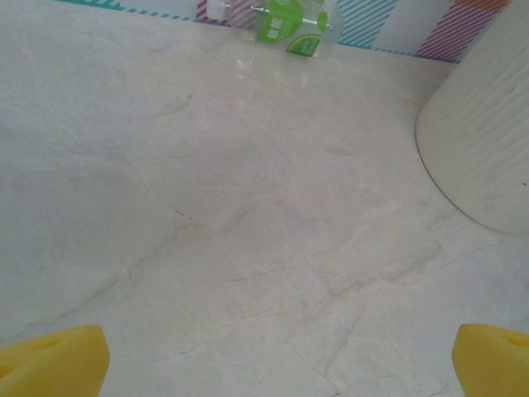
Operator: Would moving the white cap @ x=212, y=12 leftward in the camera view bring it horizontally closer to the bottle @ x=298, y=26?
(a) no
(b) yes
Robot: (a) no
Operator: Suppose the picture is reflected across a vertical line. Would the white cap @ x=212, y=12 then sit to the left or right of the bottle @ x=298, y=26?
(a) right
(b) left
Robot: (a) right
